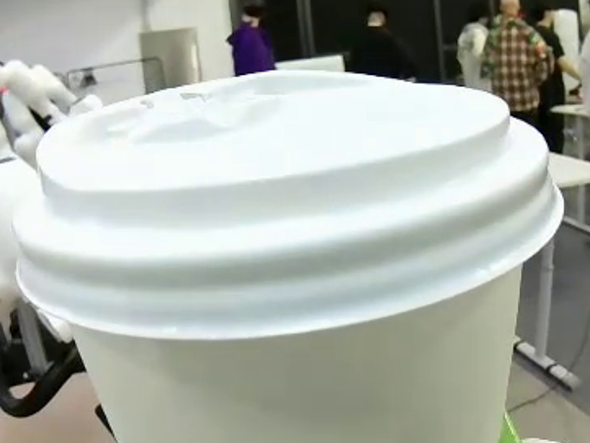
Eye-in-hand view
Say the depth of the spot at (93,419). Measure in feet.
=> 2.6ft
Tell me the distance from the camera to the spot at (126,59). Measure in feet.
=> 19.1ft
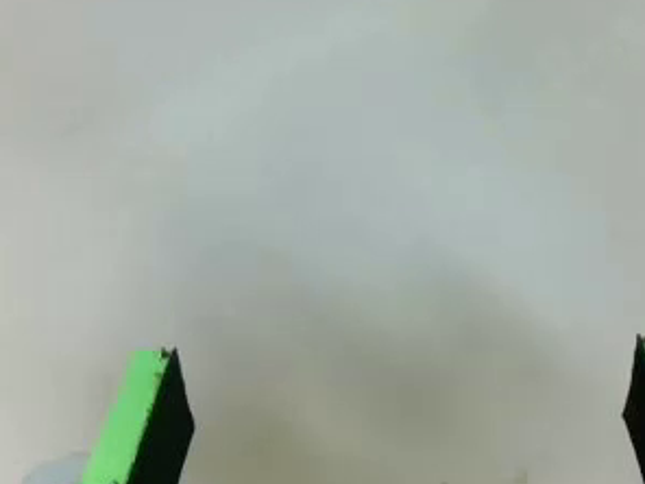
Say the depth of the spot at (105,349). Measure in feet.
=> 0.8ft
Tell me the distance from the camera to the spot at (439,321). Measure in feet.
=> 0.8ft
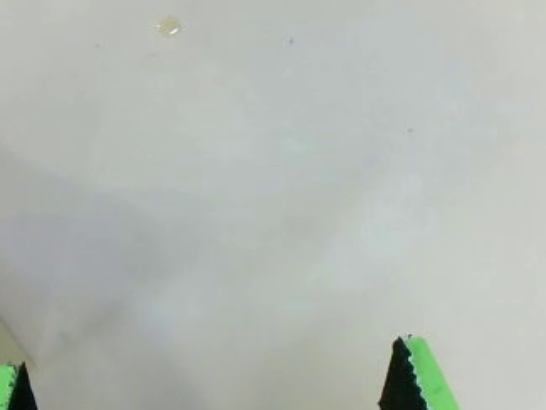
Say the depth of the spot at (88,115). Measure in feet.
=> 0.8ft
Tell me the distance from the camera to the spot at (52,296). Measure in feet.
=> 0.8ft
